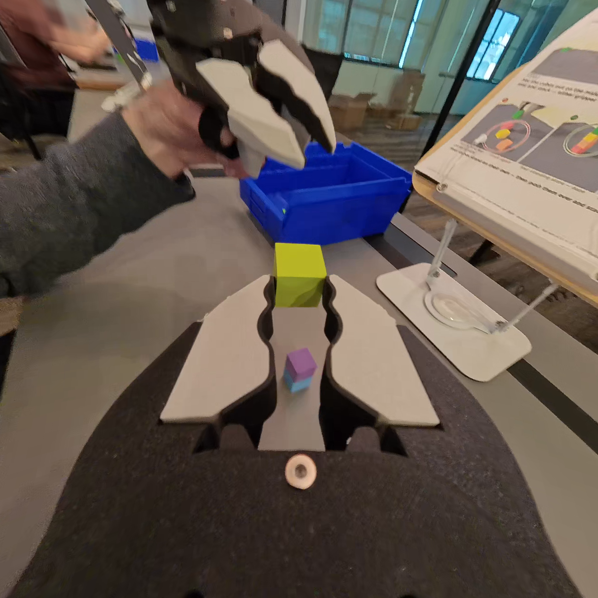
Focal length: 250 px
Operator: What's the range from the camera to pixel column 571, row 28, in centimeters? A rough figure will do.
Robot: 33
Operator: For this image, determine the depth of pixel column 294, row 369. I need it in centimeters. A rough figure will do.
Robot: 27
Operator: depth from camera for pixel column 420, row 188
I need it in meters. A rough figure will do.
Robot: 0.38
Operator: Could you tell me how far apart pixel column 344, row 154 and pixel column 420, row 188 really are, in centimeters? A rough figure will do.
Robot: 31
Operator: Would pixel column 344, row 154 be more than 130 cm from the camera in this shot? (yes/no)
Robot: No.
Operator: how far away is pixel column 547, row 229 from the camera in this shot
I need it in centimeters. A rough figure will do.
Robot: 27
